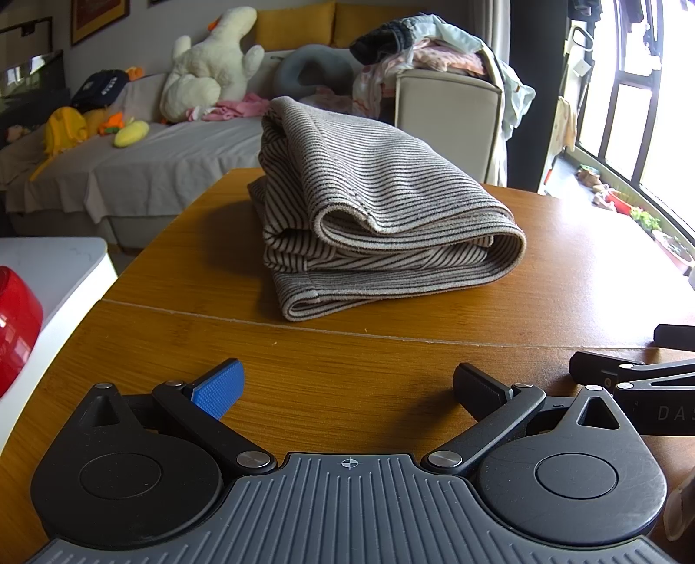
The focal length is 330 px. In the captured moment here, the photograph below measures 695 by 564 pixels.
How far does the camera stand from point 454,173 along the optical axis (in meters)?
0.21

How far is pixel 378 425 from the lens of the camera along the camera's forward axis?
0.444 ft

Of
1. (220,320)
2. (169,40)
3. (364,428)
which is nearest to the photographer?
(364,428)

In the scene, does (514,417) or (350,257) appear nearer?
(514,417)

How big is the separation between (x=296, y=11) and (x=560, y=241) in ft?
4.84

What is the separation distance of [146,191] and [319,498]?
1.10 m

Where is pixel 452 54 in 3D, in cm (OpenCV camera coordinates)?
(24.3, -54.8, 59.4)

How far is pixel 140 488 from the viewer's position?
4.4 centimetres

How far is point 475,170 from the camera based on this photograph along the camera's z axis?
69.3cm

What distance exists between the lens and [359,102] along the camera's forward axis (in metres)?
0.72

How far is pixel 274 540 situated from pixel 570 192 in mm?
2667

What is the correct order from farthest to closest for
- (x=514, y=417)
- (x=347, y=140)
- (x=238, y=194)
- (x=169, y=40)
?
(x=169, y=40), (x=238, y=194), (x=347, y=140), (x=514, y=417)

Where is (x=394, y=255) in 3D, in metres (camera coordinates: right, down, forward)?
(0.027, -0.019, 0.193)

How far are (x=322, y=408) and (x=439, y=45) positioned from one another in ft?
2.65

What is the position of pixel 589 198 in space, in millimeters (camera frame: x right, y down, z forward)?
(1843, -678, 1938)

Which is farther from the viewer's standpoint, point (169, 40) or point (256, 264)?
point (169, 40)

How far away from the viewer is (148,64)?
127.8 centimetres

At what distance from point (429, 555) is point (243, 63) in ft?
4.64

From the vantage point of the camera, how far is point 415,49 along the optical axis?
0.59 metres

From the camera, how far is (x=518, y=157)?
1.07 metres

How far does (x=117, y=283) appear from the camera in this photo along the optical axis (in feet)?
0.67

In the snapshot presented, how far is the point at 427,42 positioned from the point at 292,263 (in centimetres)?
71.5

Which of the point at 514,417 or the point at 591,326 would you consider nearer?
the point at 514,417
